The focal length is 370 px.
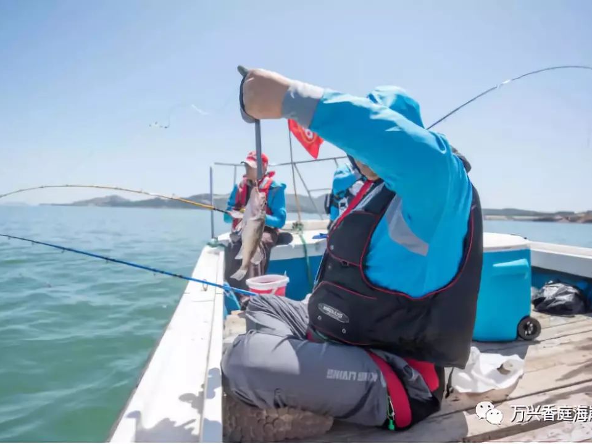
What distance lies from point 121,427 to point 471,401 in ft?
5.66

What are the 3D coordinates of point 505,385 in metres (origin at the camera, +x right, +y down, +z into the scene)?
(1.17, 0.91, 2.05)

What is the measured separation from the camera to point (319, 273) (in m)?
1.90

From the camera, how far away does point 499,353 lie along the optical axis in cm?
278

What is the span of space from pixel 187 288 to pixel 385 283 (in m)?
2.54

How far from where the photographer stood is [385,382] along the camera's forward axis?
5.05 ft

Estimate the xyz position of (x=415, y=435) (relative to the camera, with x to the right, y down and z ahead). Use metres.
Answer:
(0.55, 0.99, 1.70)

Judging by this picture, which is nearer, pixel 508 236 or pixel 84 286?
pixel 508 236

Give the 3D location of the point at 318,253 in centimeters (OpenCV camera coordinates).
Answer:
(32, 46, 536)

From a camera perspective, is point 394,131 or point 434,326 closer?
point 394,131

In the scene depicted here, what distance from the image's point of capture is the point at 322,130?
1259 mm

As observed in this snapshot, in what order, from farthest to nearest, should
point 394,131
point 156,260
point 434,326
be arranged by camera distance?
1. point 156,260
2. point 434,326
3. point 394,131

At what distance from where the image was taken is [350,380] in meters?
1.53

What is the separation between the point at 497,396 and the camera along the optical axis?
6.69ft

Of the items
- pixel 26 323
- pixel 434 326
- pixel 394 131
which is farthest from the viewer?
pixel 26 323

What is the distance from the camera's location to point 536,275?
15.3ft

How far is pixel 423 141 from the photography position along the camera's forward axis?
3.93ft

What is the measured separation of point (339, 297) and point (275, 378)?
1.45ft

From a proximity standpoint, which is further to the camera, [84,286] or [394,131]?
[84,286]

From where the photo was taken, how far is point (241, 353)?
1.60 metres

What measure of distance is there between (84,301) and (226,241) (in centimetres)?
363

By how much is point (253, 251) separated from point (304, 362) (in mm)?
1884

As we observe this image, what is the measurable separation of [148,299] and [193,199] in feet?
15.7
